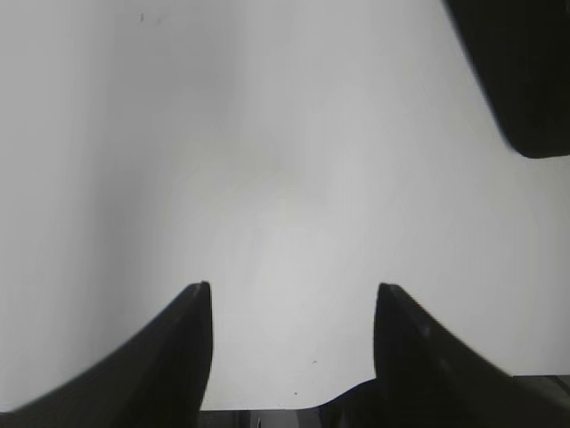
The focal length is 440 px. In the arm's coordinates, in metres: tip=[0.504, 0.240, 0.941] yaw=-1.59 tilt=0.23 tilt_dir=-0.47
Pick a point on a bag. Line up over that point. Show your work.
Bag: at (525, 71)
Spot straight below the gripper: (265, 208)
Error right in the image ≈ 0.148 m
Error up in the image ≈ 0.083 m
Image right, in the arm's axes = (cos(yaw), sin(yaw)) = (cos(-1.59), sin(-1.59)) = (-0.019, -1.000)
Image up, in the arm's axes = (-sin(yaw), cos(yaw)) = (1.000, -0.019)
Move = error right · image right + error up · image up = 0.148 · (-0.019, -1.000) + 0.083 · (1.000, -0.019) = (0.080, -0.150) m
Goal = tip + move = (0.504, 0.240) + (0.080, -0.150) = (0.584, 0.090) m
Length of the move = √(0.080² + (-0.150)²) = 0.170 m
Lined up already (within 0.02 m)? 0.170 ≥ 0.02, so no
